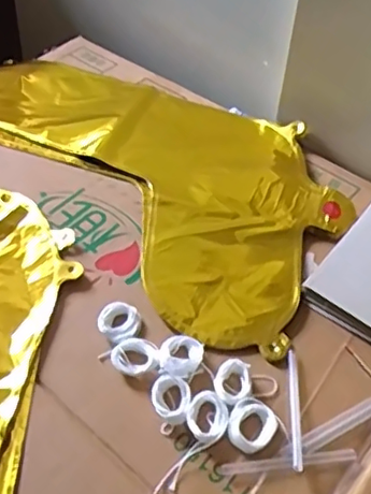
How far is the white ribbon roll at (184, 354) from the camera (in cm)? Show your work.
Endpoints: (158, 357), (203, 357)
Real size ≈ 2.9 cm
Size in the image = 203 - 158 = 45 px
Focal length ≈ 630 px
Distance = focal length × real size / size in the image = 630 × 2.9 / 45 = 40.6 cm
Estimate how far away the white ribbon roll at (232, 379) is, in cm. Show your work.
Endpoints: (232, 358), (232, 406)
Real size ≈ 3.0 cm
Size in the image = 406 - 358 = 48 px
Distance = focal length × real size / size in the image = 630 × 3.0 / 48 = 39.4 cm
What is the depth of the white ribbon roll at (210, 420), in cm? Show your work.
Endpoints: (207, 390), (207, 443)
Real size ≈ 3.2 cm
Size in the image = 443 - 390 = 53 px
Distance = focal length × real size / size in the image = 630 × 3.2 / 53 = 38.0 cm
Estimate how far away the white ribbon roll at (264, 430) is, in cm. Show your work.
Endpoints: (251, 399), (251, 454)
Real size ≈ 3.3 cm
Size in the image = 454 - 399 = 55 px
Distance = focal length × real size / size in the image = 630 × 3.3 / 55 = 37.8 cm
